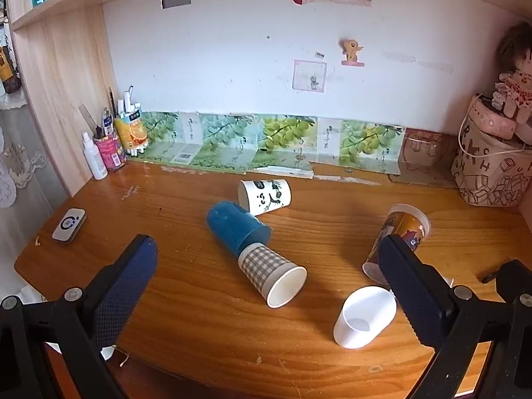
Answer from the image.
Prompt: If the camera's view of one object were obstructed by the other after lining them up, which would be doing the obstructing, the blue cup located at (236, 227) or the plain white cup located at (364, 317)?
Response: the plain white cup

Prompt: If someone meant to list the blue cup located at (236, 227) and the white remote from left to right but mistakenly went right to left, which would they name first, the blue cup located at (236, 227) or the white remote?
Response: the blue cup

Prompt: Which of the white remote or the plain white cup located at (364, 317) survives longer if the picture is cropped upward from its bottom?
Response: the white remote

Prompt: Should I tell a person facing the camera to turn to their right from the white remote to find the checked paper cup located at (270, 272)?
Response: no

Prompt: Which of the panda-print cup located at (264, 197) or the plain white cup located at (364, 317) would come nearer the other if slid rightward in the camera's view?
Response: the panda-print cup

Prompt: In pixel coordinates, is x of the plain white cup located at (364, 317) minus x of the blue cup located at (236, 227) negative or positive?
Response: positive

